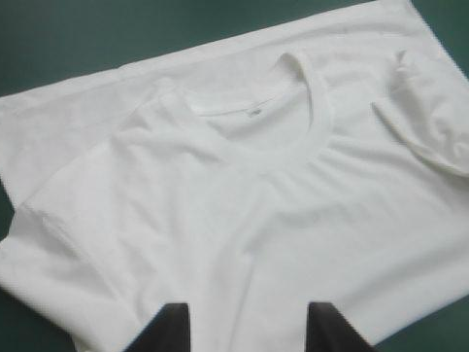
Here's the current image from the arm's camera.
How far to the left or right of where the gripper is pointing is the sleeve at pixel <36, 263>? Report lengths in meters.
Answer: left 0.169
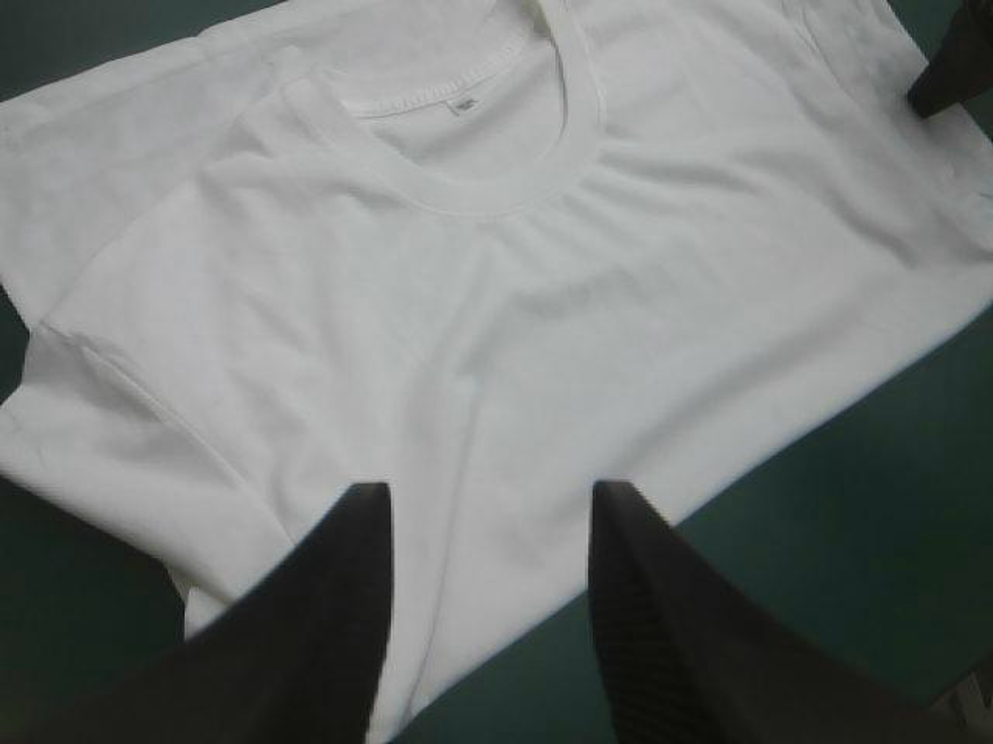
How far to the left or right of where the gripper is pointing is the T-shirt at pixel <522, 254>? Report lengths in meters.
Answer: right 0.019
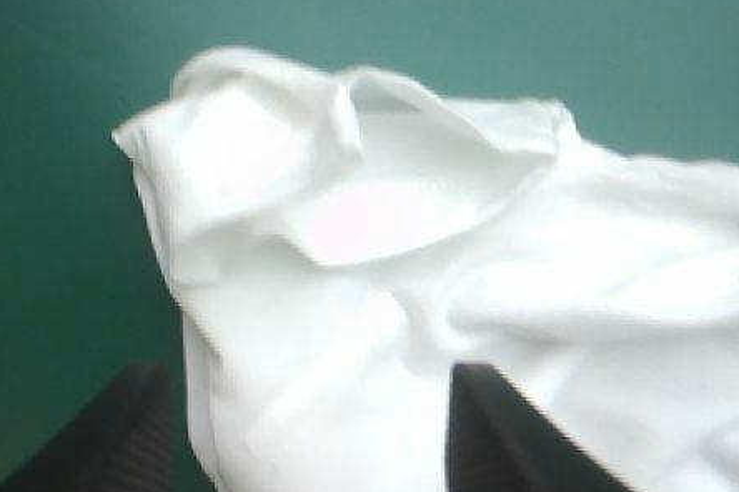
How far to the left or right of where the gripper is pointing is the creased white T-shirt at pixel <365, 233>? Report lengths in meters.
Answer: right 0.015
